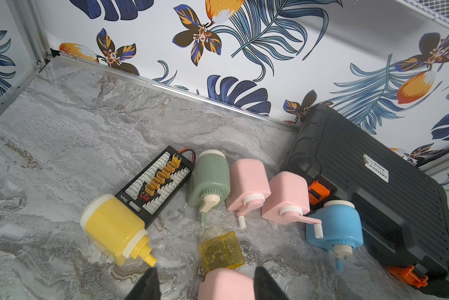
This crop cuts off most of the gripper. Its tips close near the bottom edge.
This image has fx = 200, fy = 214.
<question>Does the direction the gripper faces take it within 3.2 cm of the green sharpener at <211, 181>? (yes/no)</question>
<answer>No.</answer>
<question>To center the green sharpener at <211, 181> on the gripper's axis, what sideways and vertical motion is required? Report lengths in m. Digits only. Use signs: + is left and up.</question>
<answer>[-0.006, -0.061]</answer>
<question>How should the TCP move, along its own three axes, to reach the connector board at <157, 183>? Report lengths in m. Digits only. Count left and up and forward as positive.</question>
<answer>[0.083, -0.084, 0.220]</answer>
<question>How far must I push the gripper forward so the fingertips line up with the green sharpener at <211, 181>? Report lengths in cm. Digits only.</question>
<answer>18.9</answer>
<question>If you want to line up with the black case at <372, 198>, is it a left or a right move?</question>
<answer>right</answer>
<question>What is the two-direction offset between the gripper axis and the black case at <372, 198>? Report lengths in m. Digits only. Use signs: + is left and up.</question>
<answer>[-0.325, -0.140]</answer>
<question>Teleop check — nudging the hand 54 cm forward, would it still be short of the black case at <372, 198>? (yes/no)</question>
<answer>No.</answer>
